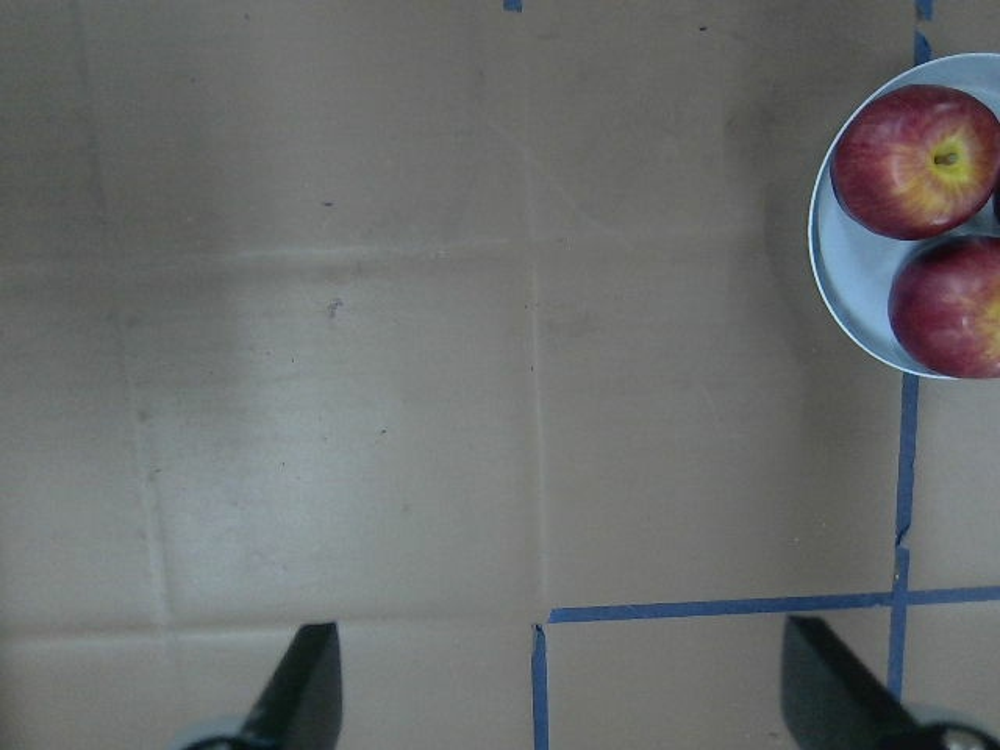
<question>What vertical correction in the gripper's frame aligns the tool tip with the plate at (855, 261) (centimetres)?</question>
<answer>9.8 cm up</answer>
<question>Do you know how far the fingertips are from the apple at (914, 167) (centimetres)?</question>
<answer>roughly 32.0 cm</answer>
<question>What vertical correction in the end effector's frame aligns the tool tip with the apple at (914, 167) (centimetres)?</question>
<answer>14.0 cm up</answer>
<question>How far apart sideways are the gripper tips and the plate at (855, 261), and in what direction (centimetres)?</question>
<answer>19.6 cm right</answer>
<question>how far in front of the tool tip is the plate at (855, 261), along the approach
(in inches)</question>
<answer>roughly 11.3 in</answer>
